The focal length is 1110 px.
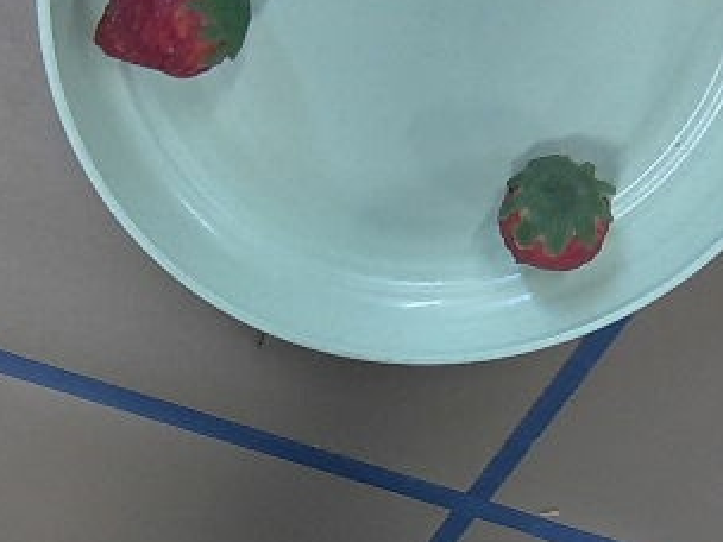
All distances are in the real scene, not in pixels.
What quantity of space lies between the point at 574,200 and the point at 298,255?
80 millimetres

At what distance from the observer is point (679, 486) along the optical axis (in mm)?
402

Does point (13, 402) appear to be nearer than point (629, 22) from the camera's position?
No

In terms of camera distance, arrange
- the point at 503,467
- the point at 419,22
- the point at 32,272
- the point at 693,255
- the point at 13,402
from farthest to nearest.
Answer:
the point at 503,467, the point at 13,402, the point at 32,272, the point at 693,255, the point at 419,22

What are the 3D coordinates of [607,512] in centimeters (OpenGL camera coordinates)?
(9.2, -9.0, -40.8)

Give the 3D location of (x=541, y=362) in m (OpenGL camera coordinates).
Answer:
(0.059, -0.030, -0.364)

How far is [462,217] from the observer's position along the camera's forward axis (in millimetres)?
322

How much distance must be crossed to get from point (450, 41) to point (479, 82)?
0.014 m

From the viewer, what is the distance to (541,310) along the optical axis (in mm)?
327

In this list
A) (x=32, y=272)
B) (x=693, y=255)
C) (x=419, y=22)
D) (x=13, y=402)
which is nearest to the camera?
(x=419, y=22)

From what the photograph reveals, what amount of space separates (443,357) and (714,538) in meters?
0.165

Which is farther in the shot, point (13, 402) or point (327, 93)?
point (13, 402)

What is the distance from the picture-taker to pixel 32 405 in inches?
14.47

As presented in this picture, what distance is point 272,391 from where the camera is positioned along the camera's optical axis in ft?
1.208

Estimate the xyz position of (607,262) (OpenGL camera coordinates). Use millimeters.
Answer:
(71, 2, -320)

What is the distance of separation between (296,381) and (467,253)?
0.254ft

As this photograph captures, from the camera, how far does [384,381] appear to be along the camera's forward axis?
14.45 inches

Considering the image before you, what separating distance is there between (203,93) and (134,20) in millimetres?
37

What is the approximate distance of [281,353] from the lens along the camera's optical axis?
0.359 metres

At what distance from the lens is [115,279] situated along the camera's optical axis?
340 mm

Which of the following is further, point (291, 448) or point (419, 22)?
point (291, 448)

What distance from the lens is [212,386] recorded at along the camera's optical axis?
0.366m

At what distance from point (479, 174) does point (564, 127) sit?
27 millimetres
